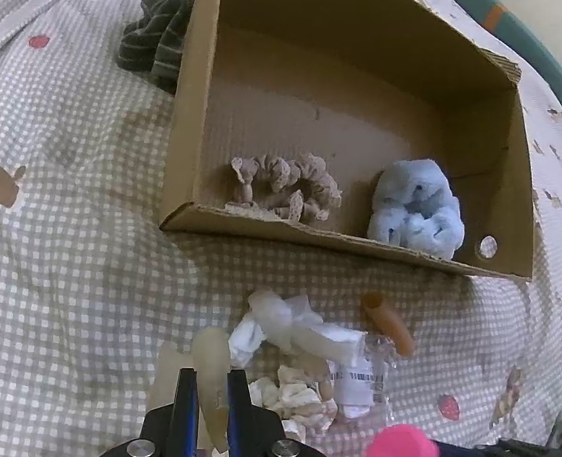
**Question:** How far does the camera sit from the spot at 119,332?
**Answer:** The depth is 161 millimetres.

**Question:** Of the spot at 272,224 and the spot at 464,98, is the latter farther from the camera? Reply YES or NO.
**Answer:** YES

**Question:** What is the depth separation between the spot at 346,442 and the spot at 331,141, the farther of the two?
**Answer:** Something like 89 millimetres.

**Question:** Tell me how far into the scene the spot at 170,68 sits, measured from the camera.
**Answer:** Around 255 millimetres.

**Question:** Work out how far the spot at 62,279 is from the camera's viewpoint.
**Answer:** It's 158 millimetres away.

